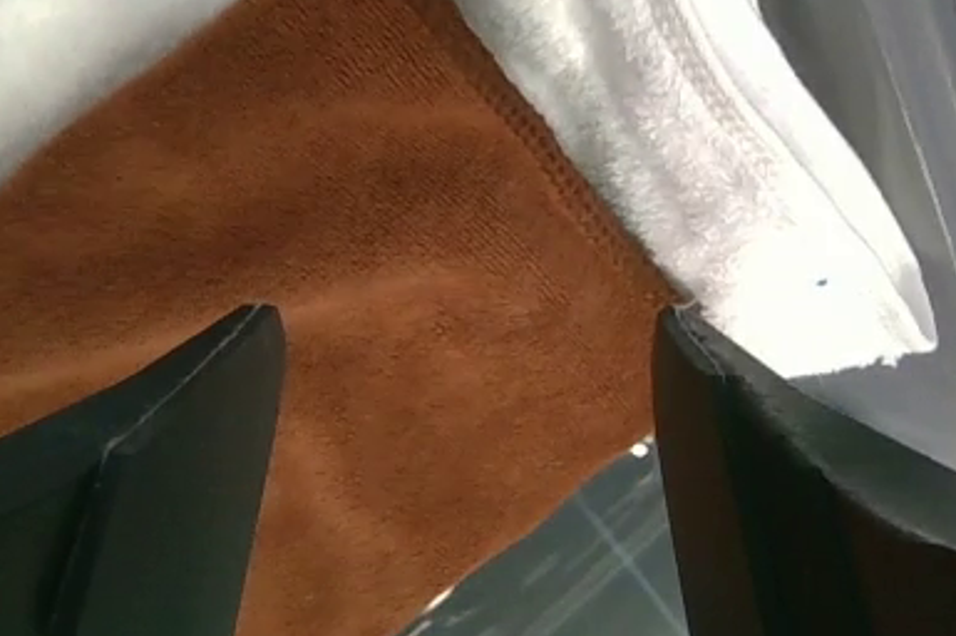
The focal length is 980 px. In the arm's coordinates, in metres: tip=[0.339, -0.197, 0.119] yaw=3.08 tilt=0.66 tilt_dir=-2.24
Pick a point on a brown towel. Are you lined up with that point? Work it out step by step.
Brown towel: at (333, 160)
Where the gripper would land if it went straight down: (341, 206)
Error right in the image ≈ -0.001 m
Error up in the image ≈ 0.010 m
Image right, in the arm's axes = (cos(yaw), sin(yaw)) = (cos(3.08), sin(3.08)) = (-0.998, 0.062)
Image up, in the arm's axes = (-sin(yaw), cos(yaw)) = (-0.062, -0.998)
Move = error right × image right + error up × image up = -0.001 × (-0.998, 0.062) + 0.010 × (-0.062, -0.998) = (0.000, -0.010) m
New position = tip + move = (0.339, -0.197) + (0.000, -0.010) = (0.339, -0.207) m
Length of the move = √(0.000² + (-0.010)²) = 0.010 m
Lined up (within 0.02 m)? 0.010 < 0.02, so yes
